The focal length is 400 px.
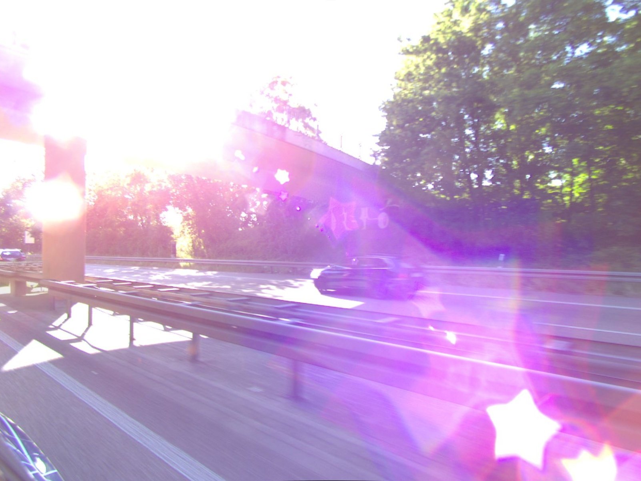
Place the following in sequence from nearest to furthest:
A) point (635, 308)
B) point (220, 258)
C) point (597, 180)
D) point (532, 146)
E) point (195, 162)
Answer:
1. point (635, 308)
2. point (195, 162)
3. point (532, 146)
4. point (597, 180)
5. point (220, 258)

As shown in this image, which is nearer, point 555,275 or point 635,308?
point 635,308

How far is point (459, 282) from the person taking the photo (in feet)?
37.1

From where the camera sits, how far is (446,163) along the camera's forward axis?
19.6m

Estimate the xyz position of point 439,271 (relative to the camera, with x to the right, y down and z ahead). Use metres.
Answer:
(3.48, 0.89, 11.59)

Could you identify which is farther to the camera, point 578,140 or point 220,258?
point 220,258

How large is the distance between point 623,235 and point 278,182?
1600 cm

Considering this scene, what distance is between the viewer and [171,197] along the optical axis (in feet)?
115

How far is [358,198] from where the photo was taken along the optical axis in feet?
88.1

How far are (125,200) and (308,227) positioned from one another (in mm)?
23074

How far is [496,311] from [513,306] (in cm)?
109

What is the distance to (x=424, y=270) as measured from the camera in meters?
11.9

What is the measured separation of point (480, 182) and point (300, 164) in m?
9.01

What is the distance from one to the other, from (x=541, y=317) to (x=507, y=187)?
397 inches

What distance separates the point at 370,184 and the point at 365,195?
63.3 inches

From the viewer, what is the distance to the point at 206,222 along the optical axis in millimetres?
36708

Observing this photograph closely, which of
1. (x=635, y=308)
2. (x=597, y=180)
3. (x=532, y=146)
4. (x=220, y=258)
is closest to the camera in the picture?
(x=635, y=308)

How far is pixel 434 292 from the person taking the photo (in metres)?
11.6

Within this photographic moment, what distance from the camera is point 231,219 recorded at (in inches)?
1440

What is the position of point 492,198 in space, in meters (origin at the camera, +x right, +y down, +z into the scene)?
(8.39, -2.00, 19.15)

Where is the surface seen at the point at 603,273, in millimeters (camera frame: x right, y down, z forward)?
(9648, 1091, 13322)

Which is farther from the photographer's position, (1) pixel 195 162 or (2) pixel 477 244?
(2) pixel 477 244

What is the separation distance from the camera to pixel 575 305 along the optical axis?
430 inches
